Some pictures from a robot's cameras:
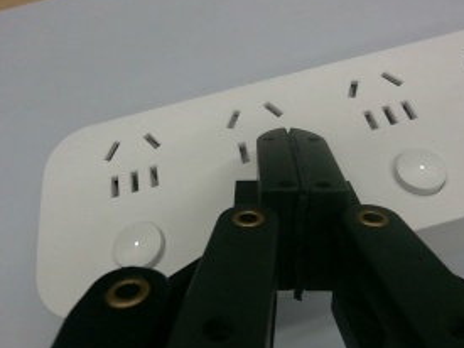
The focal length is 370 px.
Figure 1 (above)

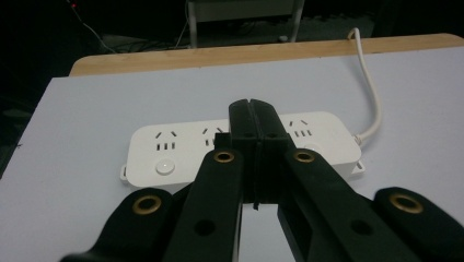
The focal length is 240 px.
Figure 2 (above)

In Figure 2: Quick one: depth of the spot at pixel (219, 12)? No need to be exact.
167 cm
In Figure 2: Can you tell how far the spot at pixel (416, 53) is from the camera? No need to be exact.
44 cm
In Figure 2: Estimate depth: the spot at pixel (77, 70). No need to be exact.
39 cm
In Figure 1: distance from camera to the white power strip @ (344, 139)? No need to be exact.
11 cm
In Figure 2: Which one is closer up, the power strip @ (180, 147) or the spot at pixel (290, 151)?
the spot at pixel (290, 151)
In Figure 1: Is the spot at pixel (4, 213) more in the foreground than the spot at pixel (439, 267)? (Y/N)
N
